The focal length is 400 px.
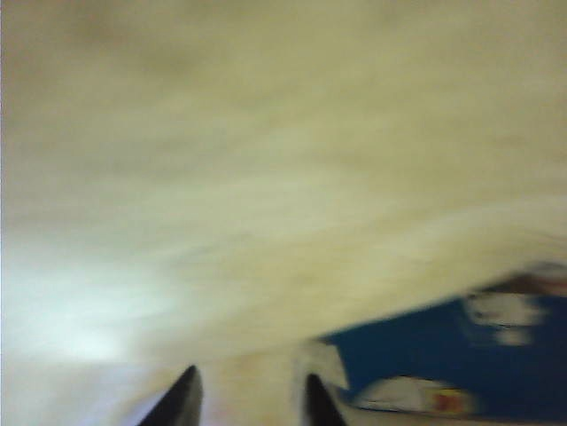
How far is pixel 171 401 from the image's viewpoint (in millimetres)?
82

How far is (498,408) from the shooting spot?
0.210m
